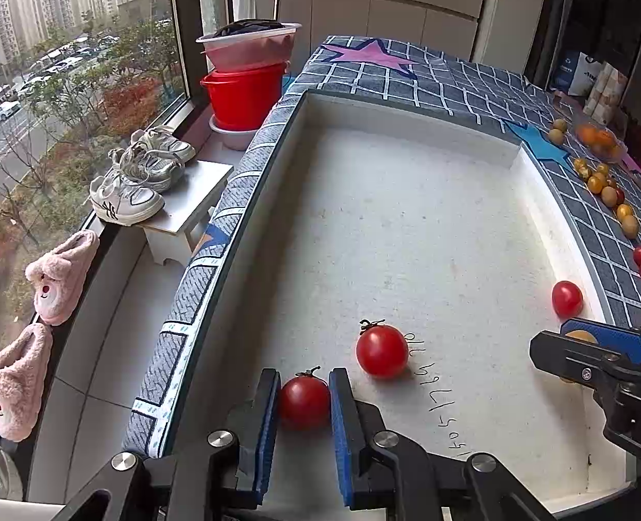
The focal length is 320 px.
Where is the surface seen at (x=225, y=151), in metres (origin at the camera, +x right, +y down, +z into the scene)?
(-0.374, -0.444, 1.192)

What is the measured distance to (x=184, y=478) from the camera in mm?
55

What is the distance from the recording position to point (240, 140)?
1.166m

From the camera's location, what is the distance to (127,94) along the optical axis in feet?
3.072

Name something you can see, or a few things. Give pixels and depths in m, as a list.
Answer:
- red bucket (246,94): 1.031 m
- red cherry tomato (305,402): 0.103 m
- white tray (405,114): 0.253 m

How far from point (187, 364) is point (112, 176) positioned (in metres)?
0.773

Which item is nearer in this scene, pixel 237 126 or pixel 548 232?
pixel 548 232

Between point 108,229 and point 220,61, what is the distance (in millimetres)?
720

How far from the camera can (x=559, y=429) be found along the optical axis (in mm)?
115

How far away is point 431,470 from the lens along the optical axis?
0.198ft

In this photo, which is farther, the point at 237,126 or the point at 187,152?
the point at 237,126

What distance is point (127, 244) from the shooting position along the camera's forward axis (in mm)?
760

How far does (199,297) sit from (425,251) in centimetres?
12.9

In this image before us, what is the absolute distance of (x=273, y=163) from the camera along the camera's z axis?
0.582ft

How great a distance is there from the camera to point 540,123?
0.404 metres

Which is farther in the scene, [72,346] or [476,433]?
[72,346]

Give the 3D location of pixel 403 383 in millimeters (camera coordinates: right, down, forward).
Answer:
(37, 53, 129)

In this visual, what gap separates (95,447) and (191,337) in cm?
75.1
